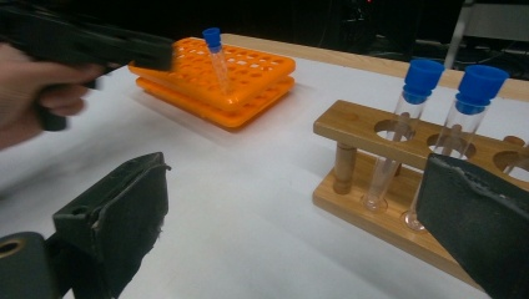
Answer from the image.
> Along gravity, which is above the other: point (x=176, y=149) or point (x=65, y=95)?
point (x=65, y=95)
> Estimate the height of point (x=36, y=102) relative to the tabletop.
about 9 centimeters
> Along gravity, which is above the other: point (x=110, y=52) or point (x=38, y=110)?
point (x=110, y=52)
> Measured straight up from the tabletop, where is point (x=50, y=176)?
about 0 centimeters
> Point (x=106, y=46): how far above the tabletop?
about 13 centimeters
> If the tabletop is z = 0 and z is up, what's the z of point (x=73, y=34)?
about 14 centimeters
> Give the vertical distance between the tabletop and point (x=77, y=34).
about 14 centimeters
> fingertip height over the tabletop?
about 11 centimeters
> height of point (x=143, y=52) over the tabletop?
about 11 centimeters
